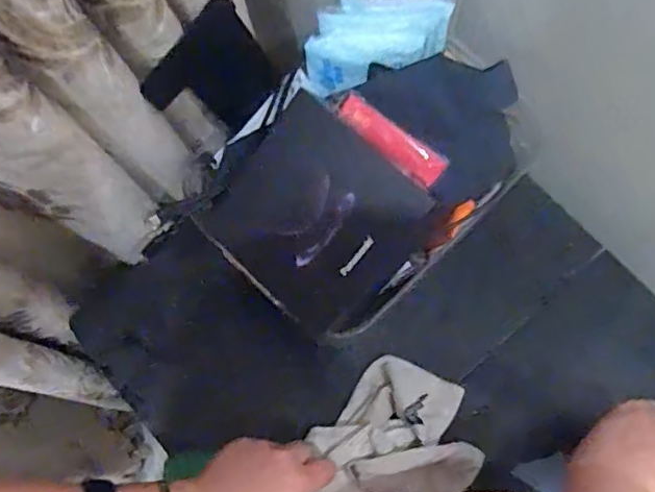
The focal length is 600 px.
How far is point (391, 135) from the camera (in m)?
0.464
